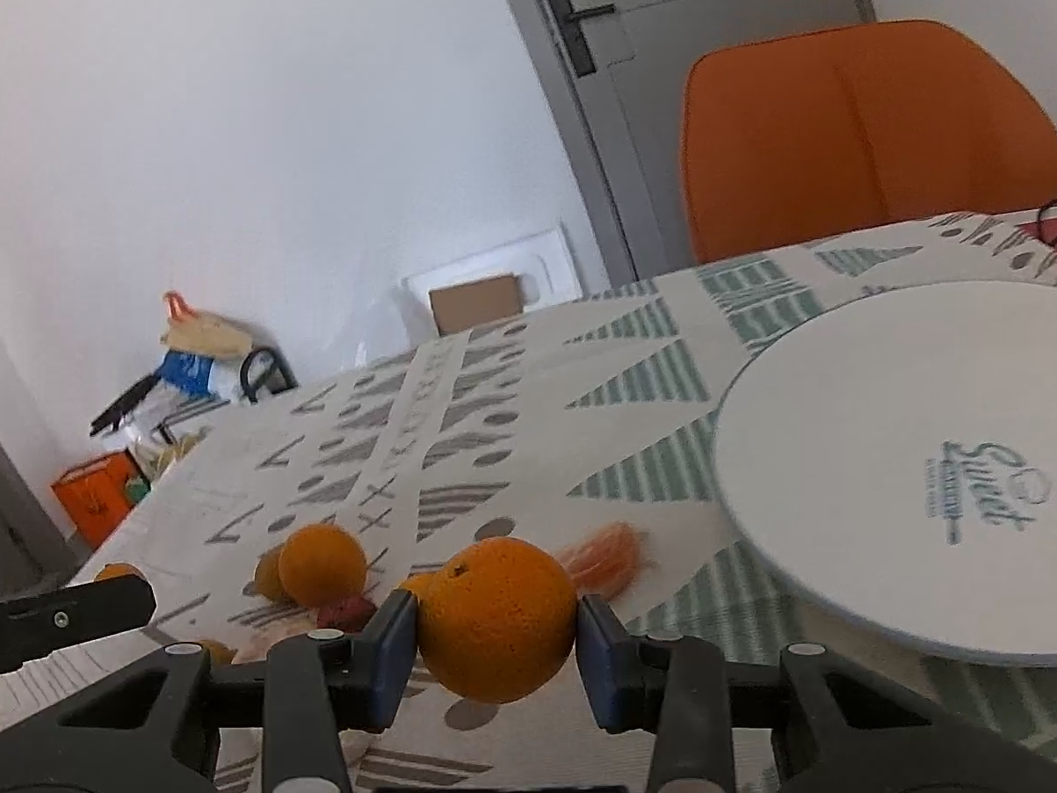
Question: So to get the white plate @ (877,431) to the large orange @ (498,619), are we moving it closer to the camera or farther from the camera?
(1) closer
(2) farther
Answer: (1)

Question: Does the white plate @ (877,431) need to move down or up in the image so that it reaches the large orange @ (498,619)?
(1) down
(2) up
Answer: (1)

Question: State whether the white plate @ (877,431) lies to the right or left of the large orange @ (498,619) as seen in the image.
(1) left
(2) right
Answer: (2)

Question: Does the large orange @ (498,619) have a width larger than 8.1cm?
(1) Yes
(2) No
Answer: (2)

